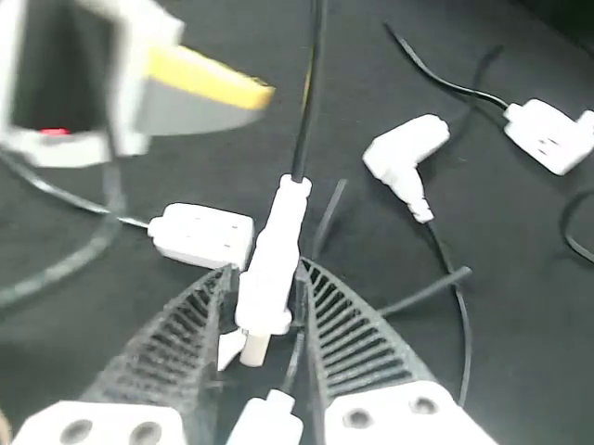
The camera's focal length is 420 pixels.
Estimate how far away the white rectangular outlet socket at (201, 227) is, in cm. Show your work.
Physical span: about 3.3 cm
Opposite edges: (194, 264), (206, 207)
Span in the image = sqrt((206 - 194)^2 + (264 - 207)^2) = 58 px
Distance = focal length * physical span / span in the image = 420 * 3.3 / 58 = 23.9 cm
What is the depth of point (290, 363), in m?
0.226
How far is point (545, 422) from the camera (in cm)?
23.0
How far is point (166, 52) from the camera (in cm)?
11.8
